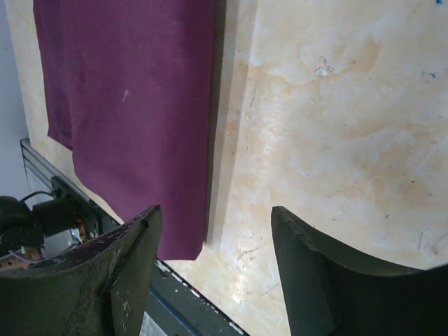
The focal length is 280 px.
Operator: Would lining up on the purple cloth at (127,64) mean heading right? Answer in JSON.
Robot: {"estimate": false}
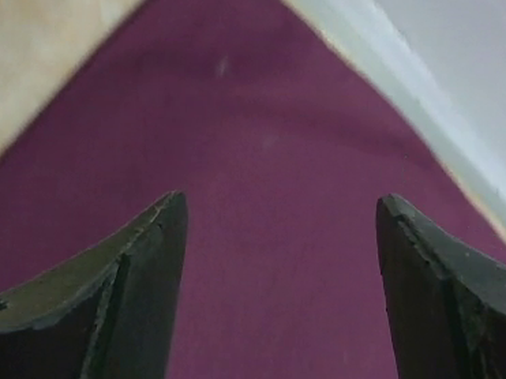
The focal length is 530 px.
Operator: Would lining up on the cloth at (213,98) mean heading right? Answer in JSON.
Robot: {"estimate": false}
